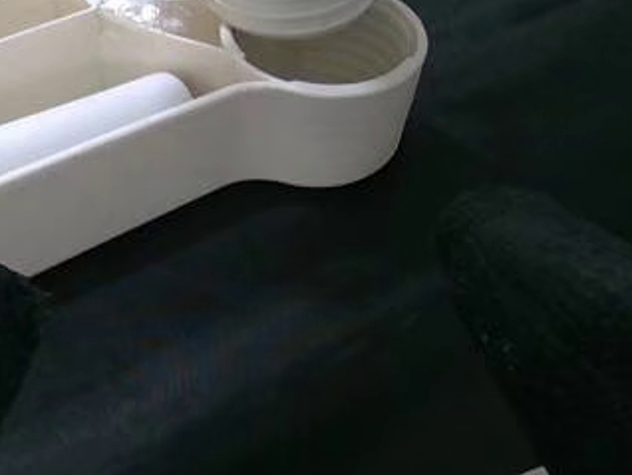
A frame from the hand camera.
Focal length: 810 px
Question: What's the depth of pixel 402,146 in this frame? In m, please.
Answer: approx. 0.238 m

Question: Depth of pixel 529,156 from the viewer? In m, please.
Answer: approx. 0.240 m

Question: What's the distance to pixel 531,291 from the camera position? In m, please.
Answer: approx. 0.085 m

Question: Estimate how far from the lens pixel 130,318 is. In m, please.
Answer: approx. 0.191 m

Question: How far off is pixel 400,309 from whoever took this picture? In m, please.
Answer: approx. 0.204 m

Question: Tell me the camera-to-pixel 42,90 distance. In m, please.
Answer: approx. 0.222 m

